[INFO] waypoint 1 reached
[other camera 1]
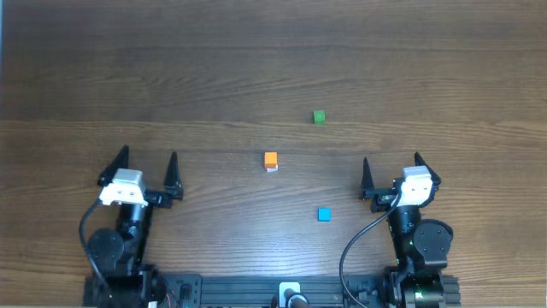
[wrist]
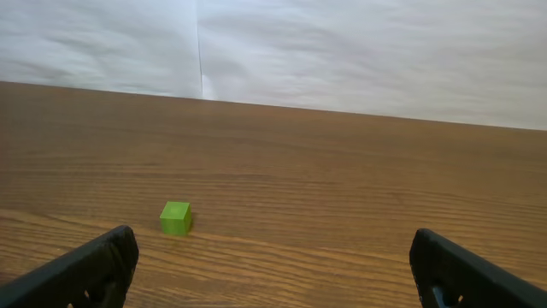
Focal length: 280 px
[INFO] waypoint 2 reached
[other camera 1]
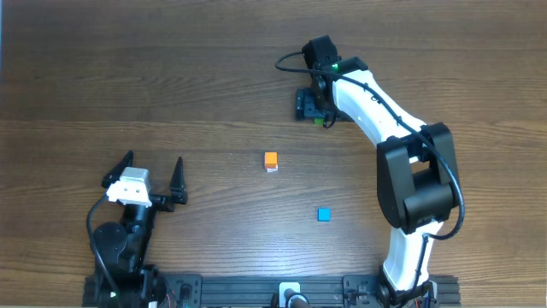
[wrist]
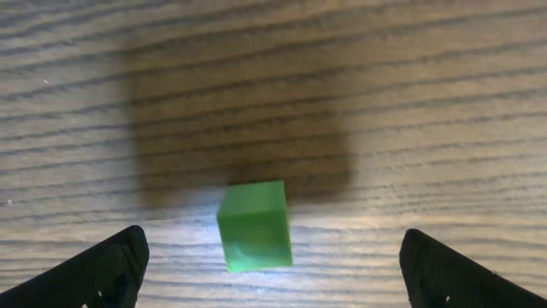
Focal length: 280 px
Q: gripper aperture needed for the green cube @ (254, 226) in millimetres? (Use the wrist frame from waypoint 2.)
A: 26 mm
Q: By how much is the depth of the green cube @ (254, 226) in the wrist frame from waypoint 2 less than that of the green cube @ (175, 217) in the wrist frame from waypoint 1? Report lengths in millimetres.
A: 203 mm
